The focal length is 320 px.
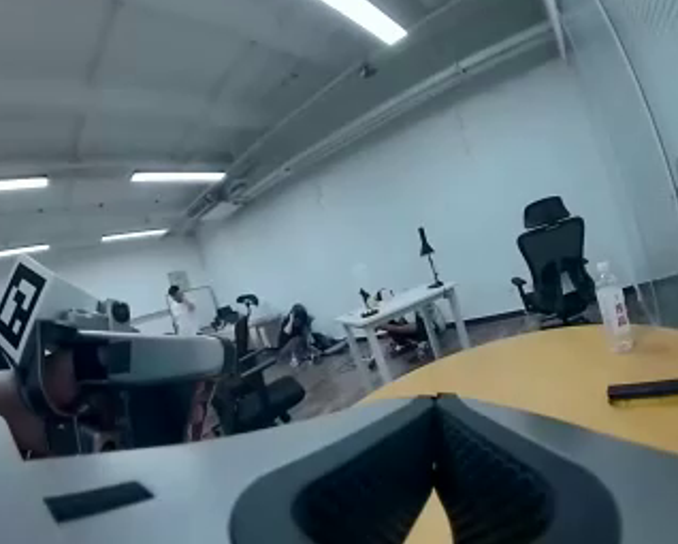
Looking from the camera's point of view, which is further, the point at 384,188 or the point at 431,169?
the point at 384,188

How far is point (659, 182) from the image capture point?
685 mm

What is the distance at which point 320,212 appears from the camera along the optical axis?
5186 millimetres

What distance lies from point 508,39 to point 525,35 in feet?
0.569

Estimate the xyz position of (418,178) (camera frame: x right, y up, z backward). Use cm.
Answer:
(95.9, 117.4, -382.1)

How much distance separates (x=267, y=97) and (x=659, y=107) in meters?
4.579

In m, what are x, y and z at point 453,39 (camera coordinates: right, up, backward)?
(1.158, 2.697, -2.996)

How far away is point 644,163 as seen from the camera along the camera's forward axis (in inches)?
31.42

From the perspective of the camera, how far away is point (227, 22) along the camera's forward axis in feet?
9.114

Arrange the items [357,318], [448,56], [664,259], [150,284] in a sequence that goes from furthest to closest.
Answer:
1. [150,284]
2. [448,56]
3. [357,318]
4. [664,259]

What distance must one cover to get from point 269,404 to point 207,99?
3835mm

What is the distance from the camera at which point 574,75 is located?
205.8 cm

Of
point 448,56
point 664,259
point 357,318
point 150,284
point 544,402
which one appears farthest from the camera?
point 150,284

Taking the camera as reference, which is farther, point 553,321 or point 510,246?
point 510,246

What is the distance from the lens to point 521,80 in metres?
2.652

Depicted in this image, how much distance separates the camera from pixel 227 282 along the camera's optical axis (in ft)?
26.387

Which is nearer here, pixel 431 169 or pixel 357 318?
pixel 357 318

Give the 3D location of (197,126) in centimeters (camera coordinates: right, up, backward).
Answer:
(-218.4, 204.8, -458.6)

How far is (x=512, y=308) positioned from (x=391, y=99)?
2.906 m

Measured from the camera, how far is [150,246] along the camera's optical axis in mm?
6473

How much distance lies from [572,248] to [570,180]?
1168 mm

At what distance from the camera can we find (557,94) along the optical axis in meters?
2.404

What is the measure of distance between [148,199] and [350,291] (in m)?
4.422
